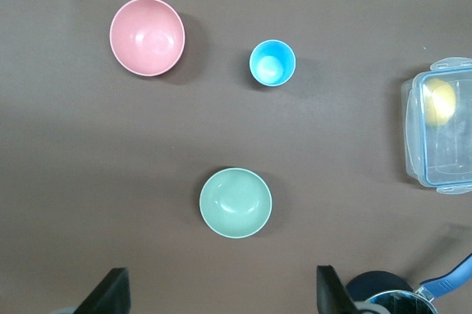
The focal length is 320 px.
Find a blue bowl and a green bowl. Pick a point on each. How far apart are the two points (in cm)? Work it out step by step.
Blue bowl: at (272, 59), depth ≈ 59.1 cm
Green bowl: at (236, 197), depth ≈ 63.4 cm
Difference in the image plane ≈ 27.2 cm
Depth difference = 63.4 - 59.1 = 4.3 cm
Straight-line distance = sqrt(difference in the image plane^2 + depth difference^2) = sqrt(27.2^2 + 4.3^2) = 27.5 cm
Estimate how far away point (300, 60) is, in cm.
60.2
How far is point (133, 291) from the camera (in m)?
0.675
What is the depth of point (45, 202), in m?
0.657
